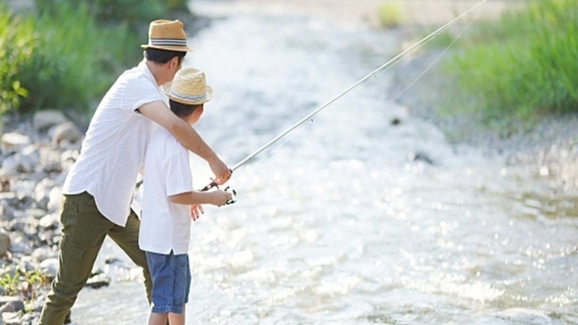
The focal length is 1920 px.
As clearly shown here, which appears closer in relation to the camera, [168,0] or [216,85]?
[216,85]

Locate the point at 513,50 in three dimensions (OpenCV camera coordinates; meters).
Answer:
(2.49, -1.24, 21.26)

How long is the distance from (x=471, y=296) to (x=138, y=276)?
2.05 metres

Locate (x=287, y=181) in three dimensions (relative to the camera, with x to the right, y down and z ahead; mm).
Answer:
(-12, 166, 16578)

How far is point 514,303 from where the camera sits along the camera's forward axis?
10.3 meters

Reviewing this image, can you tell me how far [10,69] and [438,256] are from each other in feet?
23.1

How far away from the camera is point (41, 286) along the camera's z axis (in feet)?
34.6

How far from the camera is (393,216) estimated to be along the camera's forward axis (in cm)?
1420

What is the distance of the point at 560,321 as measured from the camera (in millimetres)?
9684

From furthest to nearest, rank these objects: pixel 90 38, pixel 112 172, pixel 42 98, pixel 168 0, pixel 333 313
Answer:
pixel 168 0 > pixel 90 38 > pixel 42 98 > pixel 333 313 > pixel 112 172

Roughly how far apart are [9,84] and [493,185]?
5.17 meters

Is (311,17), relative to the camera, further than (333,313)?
Yes

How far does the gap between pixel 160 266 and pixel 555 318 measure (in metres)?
2.99

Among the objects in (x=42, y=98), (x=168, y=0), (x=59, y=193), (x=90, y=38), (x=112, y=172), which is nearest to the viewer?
(x=112, y=172)

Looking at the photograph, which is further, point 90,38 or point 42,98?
point 90,38

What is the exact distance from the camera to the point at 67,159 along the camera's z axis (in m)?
16.6

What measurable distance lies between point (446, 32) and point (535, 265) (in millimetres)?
18192

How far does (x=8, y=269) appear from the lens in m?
10.6

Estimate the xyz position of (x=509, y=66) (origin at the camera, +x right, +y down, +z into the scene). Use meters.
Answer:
(2.33, -1.02, 20.28)

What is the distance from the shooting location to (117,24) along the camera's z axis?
96.0 ft

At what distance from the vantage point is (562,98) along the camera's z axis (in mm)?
18417

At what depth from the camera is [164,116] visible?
7.34 meters

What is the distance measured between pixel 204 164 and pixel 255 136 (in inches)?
111
